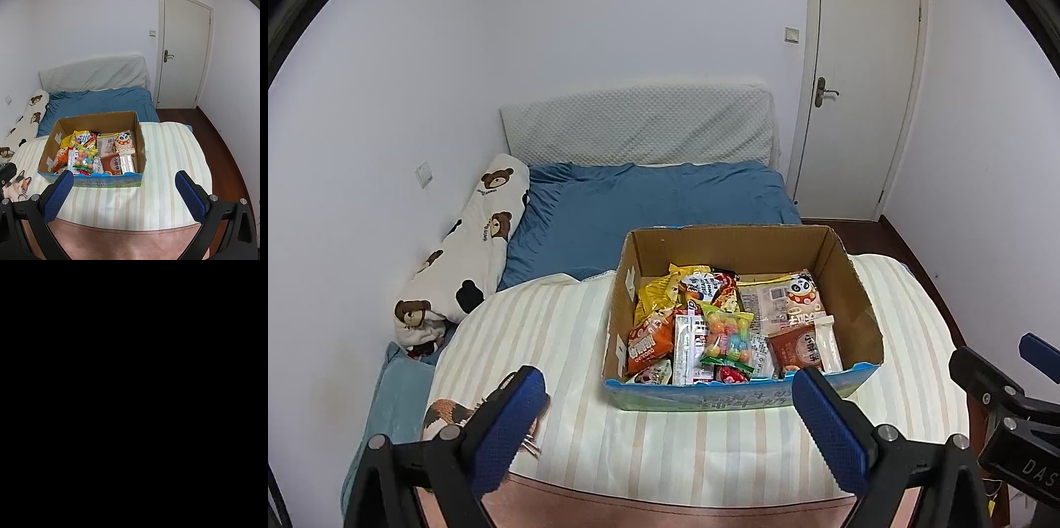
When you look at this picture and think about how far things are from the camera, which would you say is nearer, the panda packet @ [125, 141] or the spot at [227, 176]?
panda packet @ [125, 141]
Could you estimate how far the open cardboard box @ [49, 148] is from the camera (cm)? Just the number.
35.7
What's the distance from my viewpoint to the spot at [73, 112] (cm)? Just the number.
115.5
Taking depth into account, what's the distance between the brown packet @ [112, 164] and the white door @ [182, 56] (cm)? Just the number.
163.7
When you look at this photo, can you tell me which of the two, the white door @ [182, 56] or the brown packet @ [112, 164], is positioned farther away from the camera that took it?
white door
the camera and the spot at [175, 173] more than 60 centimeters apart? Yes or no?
No
